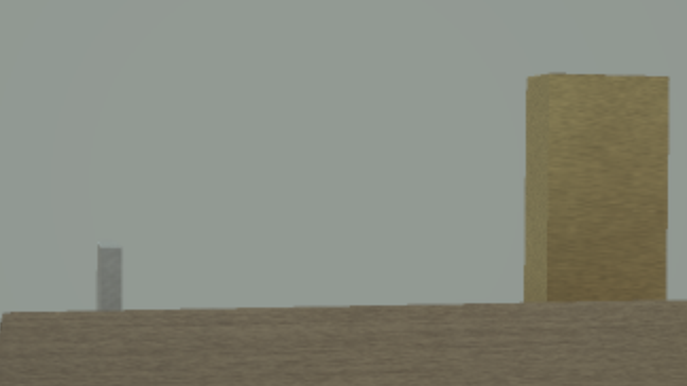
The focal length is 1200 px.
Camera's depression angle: 2 deg
